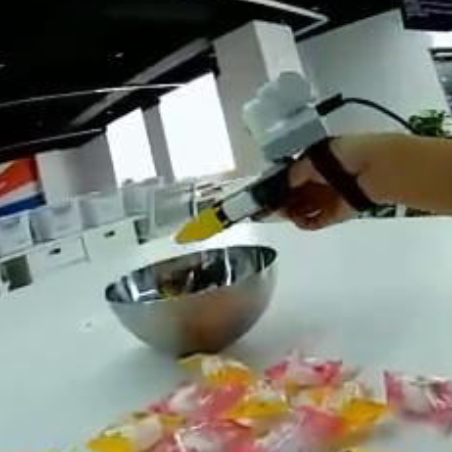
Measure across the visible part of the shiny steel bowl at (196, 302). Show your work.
Real span ≈ 15.9 cm
Edge pixels: (114, 312), (271, 293)
Apparent span = √((271 - 114)² + (312 - 293)²) = 158 px
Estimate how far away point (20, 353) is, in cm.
58.3
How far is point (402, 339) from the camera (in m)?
0.368
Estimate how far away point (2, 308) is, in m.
0.922
